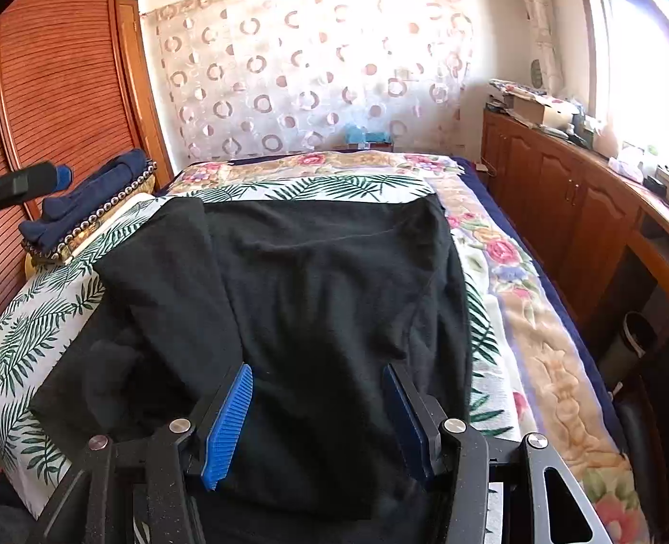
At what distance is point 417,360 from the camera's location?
0.168 m

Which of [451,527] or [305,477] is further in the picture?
[305,477]

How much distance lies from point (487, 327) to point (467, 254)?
1.844 ft

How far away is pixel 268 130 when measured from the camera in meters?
1.940

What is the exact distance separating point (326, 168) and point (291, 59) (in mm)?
1066

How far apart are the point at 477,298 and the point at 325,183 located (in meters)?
0.293

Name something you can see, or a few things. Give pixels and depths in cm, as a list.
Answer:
- floral quilt [553,351]: 44.9 cm

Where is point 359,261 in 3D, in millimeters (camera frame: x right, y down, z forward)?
(21, -9, 251)

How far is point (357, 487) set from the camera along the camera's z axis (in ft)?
0.382

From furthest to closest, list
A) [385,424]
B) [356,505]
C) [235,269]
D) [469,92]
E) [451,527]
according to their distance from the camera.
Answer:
1. [469,92]
2. [235,269]
3. [385,424]
4. [356,505]
5. [451,527]

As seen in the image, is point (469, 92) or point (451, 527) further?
point (469, 92)

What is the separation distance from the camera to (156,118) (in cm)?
175.8

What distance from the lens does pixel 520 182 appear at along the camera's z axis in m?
1.383

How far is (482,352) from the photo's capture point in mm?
187

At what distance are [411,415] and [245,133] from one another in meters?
2.256

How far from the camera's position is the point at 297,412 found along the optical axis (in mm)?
154

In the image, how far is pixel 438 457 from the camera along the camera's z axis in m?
0.065

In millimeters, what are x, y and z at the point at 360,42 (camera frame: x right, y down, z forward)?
(191, -1509, 1516)
